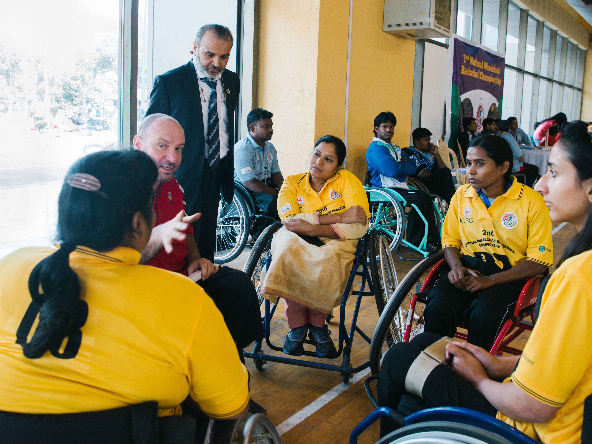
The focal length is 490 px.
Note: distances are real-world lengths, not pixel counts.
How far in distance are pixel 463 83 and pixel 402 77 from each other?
1.72 m

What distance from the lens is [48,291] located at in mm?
786

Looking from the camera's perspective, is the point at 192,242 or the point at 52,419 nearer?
the point at 52,419

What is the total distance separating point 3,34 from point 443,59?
5.22 metres

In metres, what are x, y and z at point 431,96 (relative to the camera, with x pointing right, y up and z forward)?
(1.74, 1.61, 6.19)

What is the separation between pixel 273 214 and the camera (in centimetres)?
391

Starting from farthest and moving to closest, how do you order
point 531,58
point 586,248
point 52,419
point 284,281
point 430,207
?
point 531,58, point 430,207, point 284,281, point 586,248, point 52,419

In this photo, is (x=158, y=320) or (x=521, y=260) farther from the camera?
(x=521, y=260)

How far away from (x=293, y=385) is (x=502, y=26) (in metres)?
8.53

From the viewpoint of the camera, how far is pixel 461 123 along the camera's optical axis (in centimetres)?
671

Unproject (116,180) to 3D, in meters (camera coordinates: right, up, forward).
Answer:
(-0.31, 0.07, 0.86)

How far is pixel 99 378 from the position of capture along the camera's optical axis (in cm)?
79

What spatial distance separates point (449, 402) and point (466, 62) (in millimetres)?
6449

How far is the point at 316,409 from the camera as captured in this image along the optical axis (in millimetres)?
1879

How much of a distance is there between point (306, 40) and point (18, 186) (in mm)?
2526

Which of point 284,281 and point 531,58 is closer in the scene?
point 284,281

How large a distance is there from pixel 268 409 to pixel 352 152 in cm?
334

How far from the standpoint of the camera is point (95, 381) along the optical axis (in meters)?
0.79

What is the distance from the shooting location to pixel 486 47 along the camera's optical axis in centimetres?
734

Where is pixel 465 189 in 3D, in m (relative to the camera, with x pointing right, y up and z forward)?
(0.75, 0.14, 2.13)

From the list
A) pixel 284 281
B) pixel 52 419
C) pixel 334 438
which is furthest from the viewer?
pixel 284 281

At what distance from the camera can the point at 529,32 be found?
9.87 m

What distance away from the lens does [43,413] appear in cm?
78
